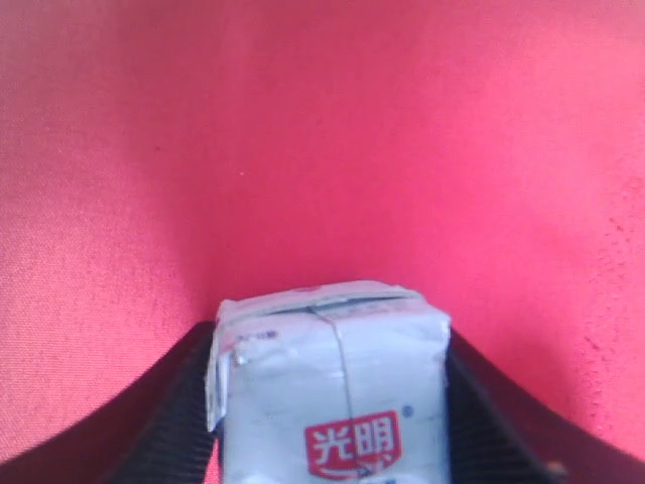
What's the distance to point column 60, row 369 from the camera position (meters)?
0.116 m
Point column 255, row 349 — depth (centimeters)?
8.5 cm
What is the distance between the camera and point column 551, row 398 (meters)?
0.152 m
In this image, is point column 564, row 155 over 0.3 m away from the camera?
no
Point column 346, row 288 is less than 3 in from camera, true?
no
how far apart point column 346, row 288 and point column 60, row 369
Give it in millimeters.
69 mm
